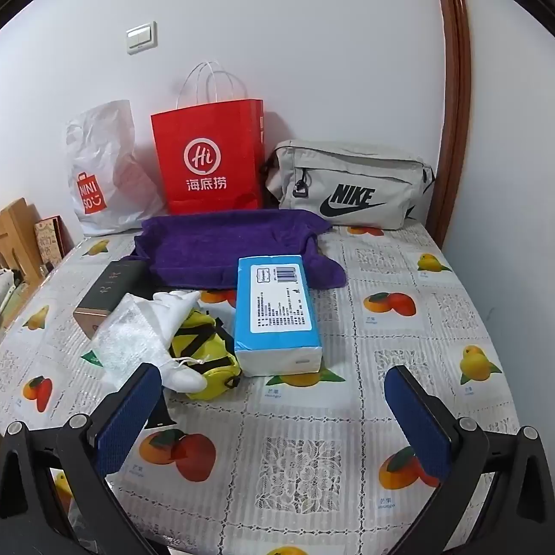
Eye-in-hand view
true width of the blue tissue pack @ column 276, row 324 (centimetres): 8.7
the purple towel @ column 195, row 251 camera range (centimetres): 48.4
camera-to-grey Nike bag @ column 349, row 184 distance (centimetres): 50.1
